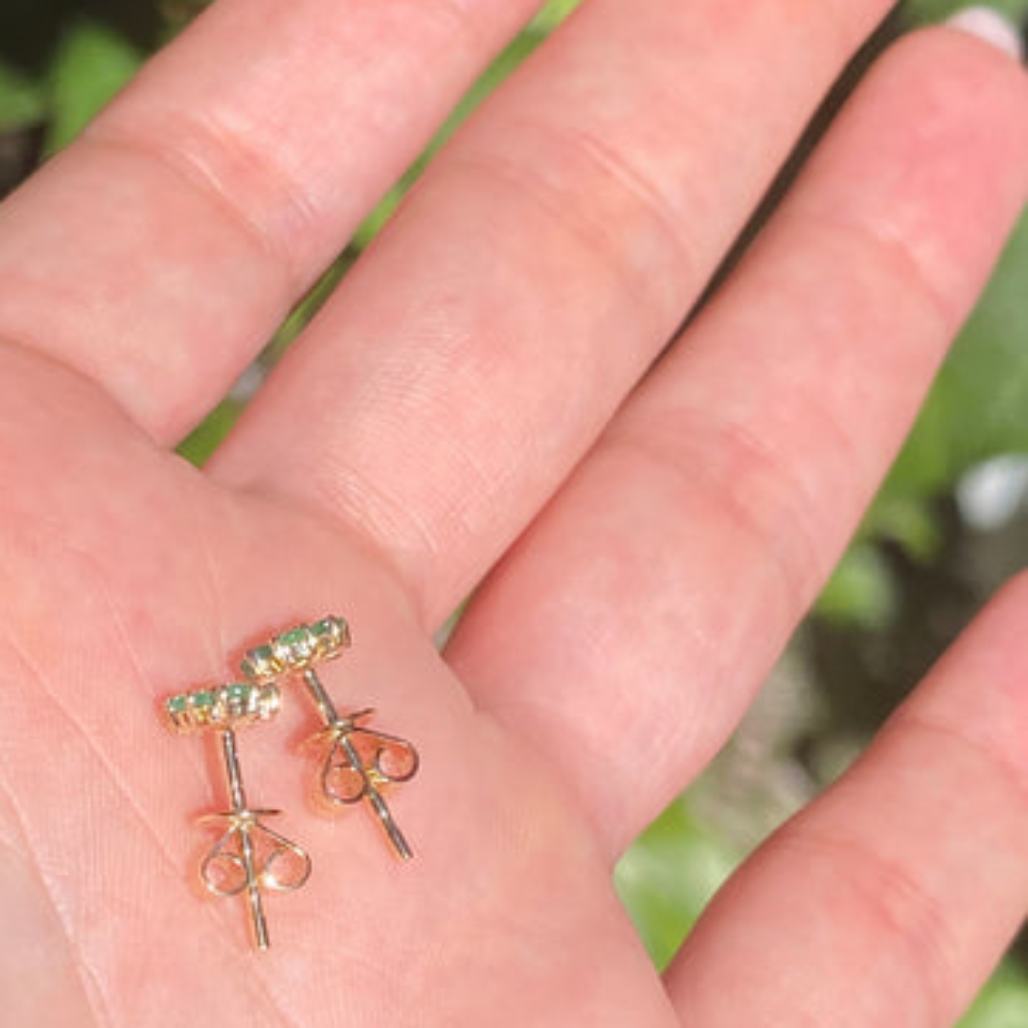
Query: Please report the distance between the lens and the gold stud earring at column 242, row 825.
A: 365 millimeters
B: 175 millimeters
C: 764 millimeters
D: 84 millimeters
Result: B
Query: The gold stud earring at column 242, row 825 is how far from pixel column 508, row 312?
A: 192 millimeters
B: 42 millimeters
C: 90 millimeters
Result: B
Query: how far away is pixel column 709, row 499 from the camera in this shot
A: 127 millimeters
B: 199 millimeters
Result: B
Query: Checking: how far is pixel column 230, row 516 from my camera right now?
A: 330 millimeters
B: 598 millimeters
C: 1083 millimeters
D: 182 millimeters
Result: D
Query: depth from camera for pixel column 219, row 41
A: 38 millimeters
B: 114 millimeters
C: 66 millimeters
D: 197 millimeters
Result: D
